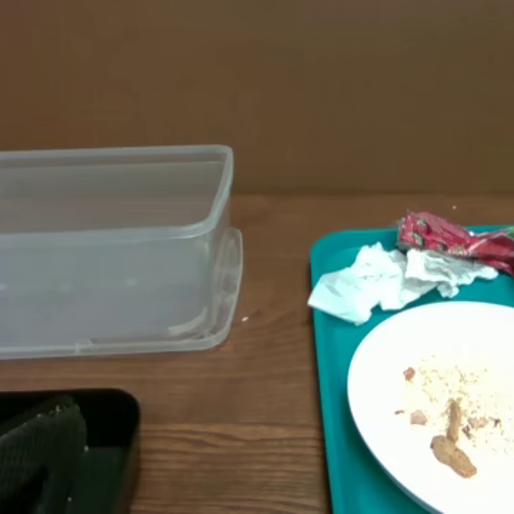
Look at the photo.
How big is the sideways gap from the hand to the napkin seen at (389, 277), and which way? (in centimetres)
Answer: right: 7.1cm
What's the left-right separation from the fingertips to the large round pinkish-white plate seen at (471, 330)? (in centimetres)
Answer: right: 12.3cm
How far must the end effector move forward until its tips are level with the large round pinkish-white plate seen at (471, 330)? (in centimetres)
Answer: roughly 21.6cm
How far is the napkin seen at (389, 277) in front of your fingers, counting only the gripper's forward direction? (in centimetres)
Answer: roughly 28.6cm
